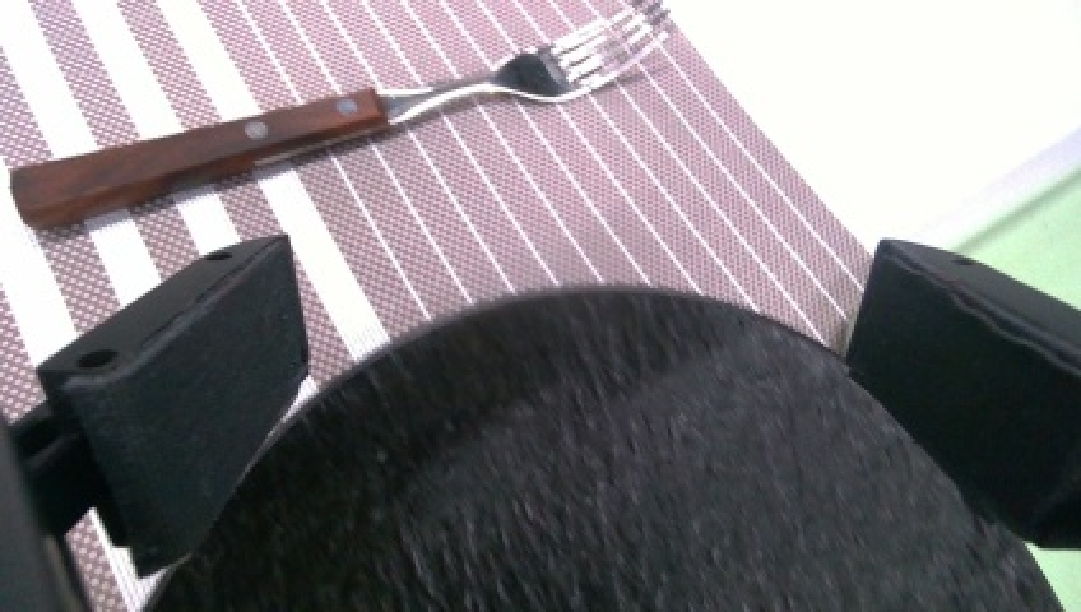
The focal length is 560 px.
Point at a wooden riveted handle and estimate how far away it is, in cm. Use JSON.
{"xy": [65, 189], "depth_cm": 14.0}
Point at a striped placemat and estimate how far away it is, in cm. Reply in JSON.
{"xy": [625, 187], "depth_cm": 18.3}
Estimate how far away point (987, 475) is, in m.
0.068
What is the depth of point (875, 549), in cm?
13.9
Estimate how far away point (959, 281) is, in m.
0.072
